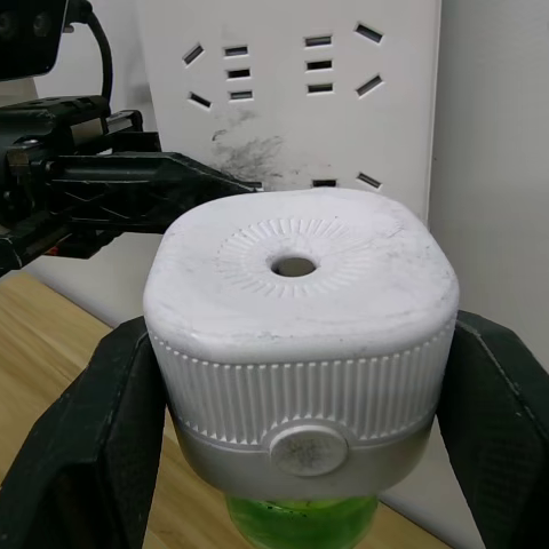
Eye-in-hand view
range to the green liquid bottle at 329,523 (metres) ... 0.092
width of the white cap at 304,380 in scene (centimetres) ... 5.0
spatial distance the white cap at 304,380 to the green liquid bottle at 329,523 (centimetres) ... 4.3
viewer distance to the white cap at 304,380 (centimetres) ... 6.9
